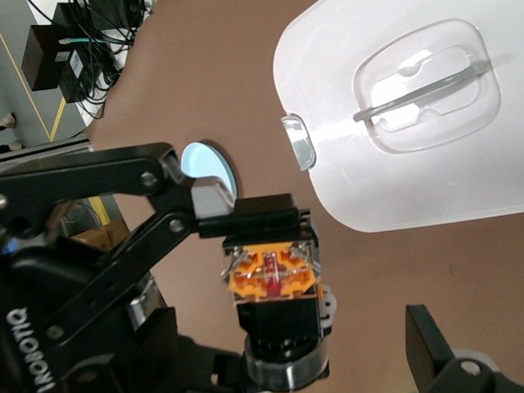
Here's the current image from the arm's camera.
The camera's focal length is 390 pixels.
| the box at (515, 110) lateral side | Right |
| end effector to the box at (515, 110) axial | 14.0 centimeters |
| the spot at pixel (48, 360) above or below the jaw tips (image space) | Below |
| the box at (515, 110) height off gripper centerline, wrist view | Up by 9.1 centimeters |
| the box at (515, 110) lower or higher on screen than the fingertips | Higher |
